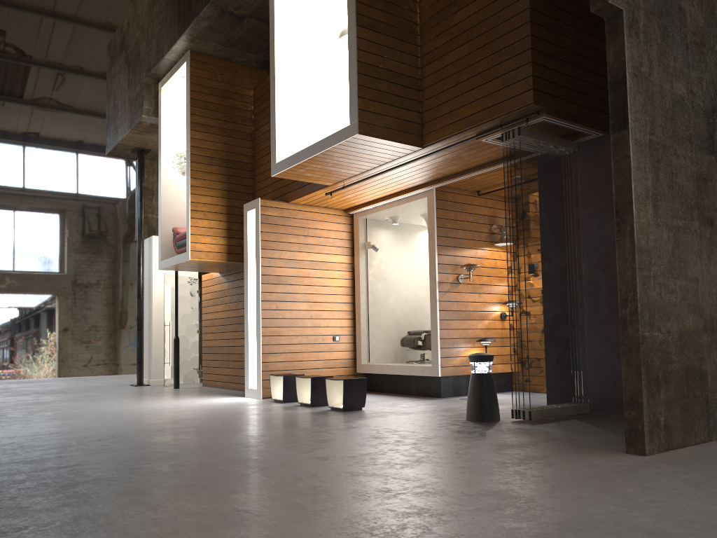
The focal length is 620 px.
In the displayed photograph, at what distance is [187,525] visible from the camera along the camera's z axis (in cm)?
288

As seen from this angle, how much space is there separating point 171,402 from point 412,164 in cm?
490

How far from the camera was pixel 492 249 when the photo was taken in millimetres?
9545

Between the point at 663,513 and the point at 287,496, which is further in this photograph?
the point at 287,496

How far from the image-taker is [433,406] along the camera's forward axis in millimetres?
7837

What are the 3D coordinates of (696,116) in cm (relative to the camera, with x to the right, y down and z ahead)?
(276, -150, 506)

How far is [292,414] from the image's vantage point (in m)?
7.30

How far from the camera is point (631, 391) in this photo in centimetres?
440

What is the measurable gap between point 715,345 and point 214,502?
13.4ft

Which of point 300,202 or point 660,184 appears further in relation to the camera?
point 300,202

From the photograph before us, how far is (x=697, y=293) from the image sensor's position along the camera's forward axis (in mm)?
4877

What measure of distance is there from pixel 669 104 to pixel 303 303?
626 cm

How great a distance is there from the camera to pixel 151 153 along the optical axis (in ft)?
44.8

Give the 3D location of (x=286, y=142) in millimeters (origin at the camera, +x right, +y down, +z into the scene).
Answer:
(-961, -2107, 8300)

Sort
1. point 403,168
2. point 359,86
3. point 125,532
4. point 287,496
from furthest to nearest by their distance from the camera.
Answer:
point 403,168 > point 359,86 > point 287,496 > point 125,532

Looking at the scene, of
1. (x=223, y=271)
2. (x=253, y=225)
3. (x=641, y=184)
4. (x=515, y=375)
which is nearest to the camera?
(x=641, y=184)

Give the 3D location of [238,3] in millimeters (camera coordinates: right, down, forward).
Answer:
(-1734, -4285, 8955)

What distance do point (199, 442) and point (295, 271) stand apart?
484cm

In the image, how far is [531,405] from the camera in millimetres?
6150

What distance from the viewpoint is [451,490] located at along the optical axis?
3439 millimetres

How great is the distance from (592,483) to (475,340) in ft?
18.7

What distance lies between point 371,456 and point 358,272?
608 cm

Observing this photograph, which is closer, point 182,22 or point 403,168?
point 403,168
